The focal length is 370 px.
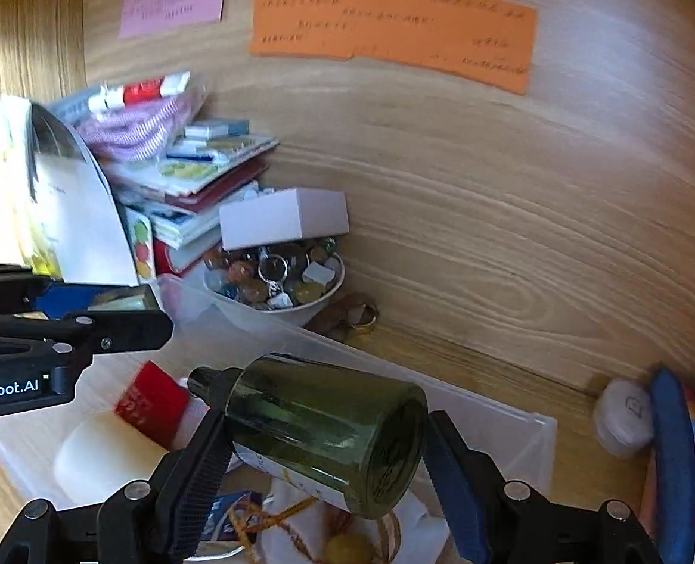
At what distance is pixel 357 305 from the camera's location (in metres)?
0.314

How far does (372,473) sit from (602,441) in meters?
0.253

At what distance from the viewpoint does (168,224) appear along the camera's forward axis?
9.09 inches

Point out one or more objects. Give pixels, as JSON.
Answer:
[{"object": "dark-green glass bottle", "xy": [325, 426]}]

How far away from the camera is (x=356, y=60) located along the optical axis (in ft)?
0.742

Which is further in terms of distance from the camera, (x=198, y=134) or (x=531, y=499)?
(x=198, y=134)

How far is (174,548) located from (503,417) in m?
0.157

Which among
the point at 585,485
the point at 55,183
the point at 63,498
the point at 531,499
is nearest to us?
the point at 531,499

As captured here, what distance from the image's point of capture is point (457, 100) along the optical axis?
216mm

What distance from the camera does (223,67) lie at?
0.263 m

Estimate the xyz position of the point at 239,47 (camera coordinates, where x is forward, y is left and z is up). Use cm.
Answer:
(24.9, 8.4, 19.7)

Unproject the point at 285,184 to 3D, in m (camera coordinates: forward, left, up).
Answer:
(0.301, 0.051, 0.083)

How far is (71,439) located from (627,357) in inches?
14.98

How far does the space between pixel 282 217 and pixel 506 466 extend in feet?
0.678

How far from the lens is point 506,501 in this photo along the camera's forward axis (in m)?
0.066

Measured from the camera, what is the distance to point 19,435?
0.561ft

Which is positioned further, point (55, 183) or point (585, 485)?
point (55, 183)

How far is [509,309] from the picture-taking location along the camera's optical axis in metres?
0.272
